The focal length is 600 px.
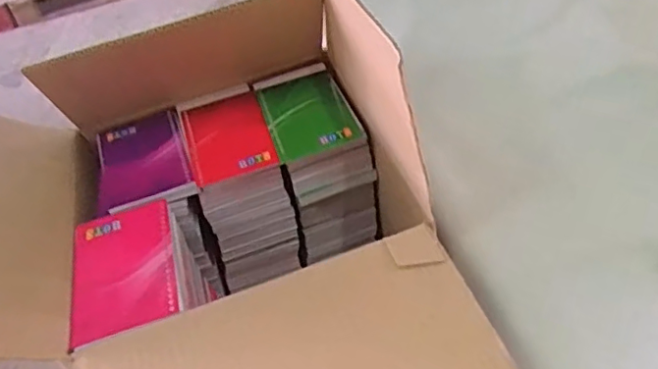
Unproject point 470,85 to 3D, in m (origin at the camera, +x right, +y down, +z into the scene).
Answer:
(0.142, -0.099, 0.603)

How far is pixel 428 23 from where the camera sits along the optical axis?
2.284 ft

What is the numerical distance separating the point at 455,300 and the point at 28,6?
8.257ft

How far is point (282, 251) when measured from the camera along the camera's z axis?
0.624 metres

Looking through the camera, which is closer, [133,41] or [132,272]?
[132,272]

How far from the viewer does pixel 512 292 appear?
0.432 meters

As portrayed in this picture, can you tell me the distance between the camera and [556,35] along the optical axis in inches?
25.40

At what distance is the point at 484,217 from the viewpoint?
49.2cm

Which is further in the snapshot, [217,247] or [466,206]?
[217,247]

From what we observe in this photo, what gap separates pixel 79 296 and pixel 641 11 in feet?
2.043

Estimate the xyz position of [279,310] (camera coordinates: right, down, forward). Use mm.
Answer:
(-34, 86, 413)

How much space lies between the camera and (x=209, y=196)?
554mm

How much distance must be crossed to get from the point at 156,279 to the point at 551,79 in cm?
41.7

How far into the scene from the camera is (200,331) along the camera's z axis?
0.414 m

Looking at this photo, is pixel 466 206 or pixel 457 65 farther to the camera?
pixel 457 65

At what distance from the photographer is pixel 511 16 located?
69.2cm

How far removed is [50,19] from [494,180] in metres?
2.448

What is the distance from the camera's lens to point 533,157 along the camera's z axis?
533 millimetres

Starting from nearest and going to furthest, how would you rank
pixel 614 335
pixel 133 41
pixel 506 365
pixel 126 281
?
pixel 506 365
pixel 614 335
pixel 126 281
pixel 133 41

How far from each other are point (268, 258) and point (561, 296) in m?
0.301

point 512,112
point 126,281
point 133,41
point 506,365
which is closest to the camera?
point 506,365

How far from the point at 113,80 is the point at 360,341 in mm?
336

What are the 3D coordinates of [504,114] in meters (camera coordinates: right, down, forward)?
(0.167, -0.067, 0.574)
